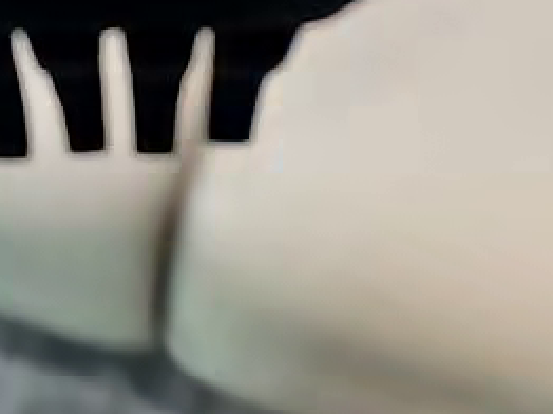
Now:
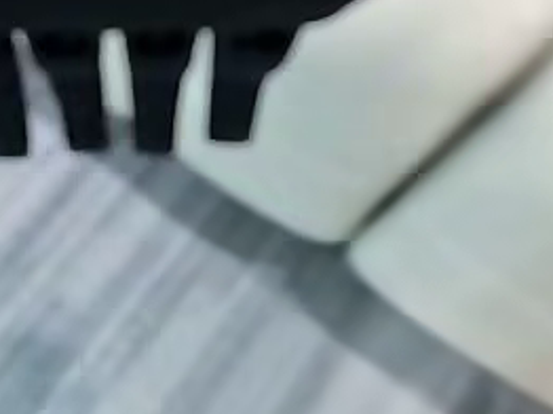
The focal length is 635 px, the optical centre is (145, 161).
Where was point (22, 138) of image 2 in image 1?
on the gripper
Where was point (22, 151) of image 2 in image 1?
on the gripper
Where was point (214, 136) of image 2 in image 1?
on the gripper
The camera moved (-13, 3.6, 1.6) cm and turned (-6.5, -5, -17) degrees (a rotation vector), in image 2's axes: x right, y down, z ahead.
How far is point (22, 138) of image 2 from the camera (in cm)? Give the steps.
Same point in image 1: it moves with the camera, so can't triangulate
Estimated depth ≈ 13.1 cm
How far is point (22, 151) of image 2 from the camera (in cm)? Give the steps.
Same point in image 1: it moves with the camera, so can't triangulate
Estimated depth ≈ 13.2 cm
